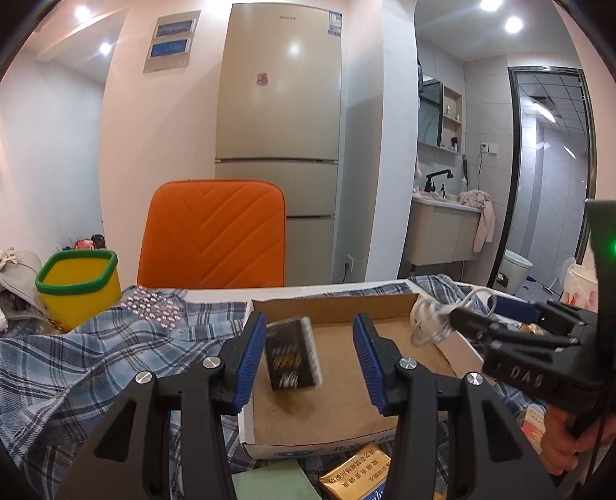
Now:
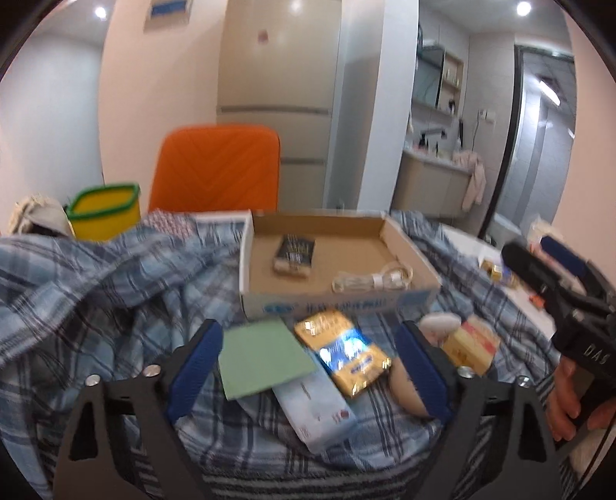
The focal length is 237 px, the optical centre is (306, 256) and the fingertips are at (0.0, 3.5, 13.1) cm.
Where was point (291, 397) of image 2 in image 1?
out of view
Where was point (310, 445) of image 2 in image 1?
out of view
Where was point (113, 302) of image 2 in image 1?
[73, 438]
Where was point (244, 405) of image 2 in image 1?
out of view
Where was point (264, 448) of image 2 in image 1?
out of view
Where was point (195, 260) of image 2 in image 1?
[180, 361]
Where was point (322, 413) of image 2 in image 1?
out of view
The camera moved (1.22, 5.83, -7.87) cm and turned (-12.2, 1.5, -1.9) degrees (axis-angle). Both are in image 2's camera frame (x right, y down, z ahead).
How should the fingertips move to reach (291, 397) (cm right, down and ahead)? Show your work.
Same point in image 1: out of view, so can't triangulate
Estimated depth ≈ 14.7 cm
Right of the camera ≈ -1.1 cm
Down from the camera ≈ 10.0 cm
Offset = (right, down, depth) − fingertips = (-1.1, 10.0, 14.7) − (0.0, 3.5, 13.1) = (-1.1, 6.5, 1.6) cm
Between the fingers? no
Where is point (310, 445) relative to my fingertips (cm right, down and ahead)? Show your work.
Same point in image 1: out of view, so can't triangulate
Estimated depth ≈ 11.8 cm
Right of the camera ≈ 0.2 cm
Down from the camera ≈ 12.3 cm
Offset = (right, down, depth) − fingertips = (0.2, 12.3, 11.8) − (0.0, 3.5, 13.1) = (0.2, 8.8, -1.3) cm
Between the fingers? no
